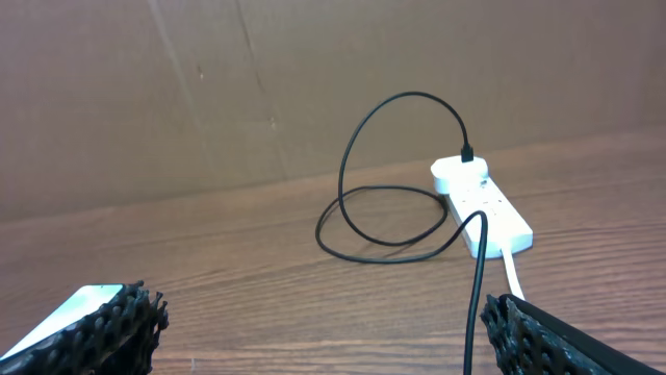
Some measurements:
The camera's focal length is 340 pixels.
Suppose you drive the end effector forward by 19 centimetres. Would you still come up short of the white adapter near (x=468, y=188)? Answer: yep
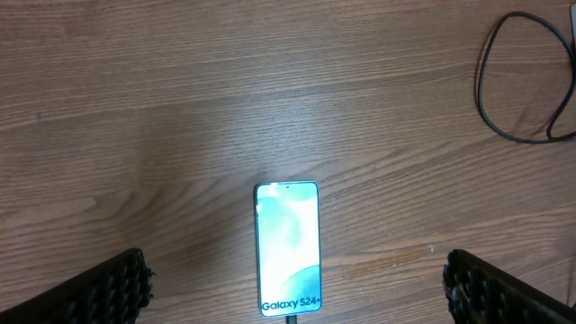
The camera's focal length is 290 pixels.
Suppose you drive the end effector forward by 41 centimetres. Would you still come up short of the phone near (x=286, y=201)? Answer: nope
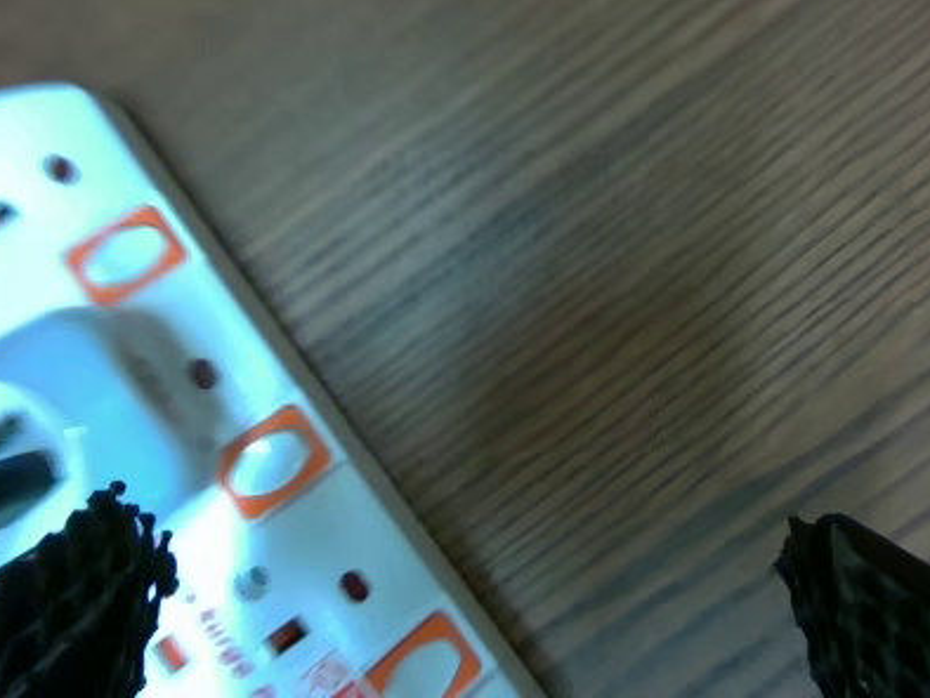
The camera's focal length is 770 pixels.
Suppose you drive the end effector forward by 4.2 centimetres. Would you still come up short of the power strip? Answer: yep
